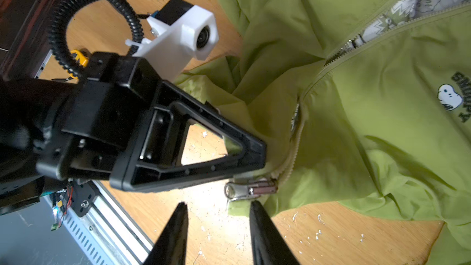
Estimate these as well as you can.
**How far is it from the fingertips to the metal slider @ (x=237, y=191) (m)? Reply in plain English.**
Right now, the metal slider @ (x=237, y=191) is 0.022 m from the gripper tips.

